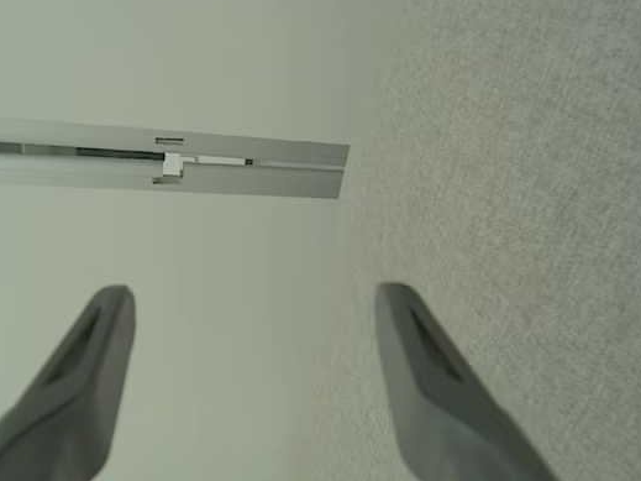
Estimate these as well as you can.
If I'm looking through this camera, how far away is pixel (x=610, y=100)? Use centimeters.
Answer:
It's roughly 18.4 centimeters from the lens.
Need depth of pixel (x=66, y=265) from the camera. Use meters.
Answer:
It's roughly 0.793 meters from the lens.
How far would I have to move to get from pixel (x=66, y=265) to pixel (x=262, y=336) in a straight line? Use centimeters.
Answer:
Approximately 30.5 centimeters.
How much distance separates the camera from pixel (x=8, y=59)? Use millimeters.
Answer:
It's roughly 654 millimeters from the lens.
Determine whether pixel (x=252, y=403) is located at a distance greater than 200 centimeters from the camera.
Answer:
no
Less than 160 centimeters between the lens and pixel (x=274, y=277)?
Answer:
yes
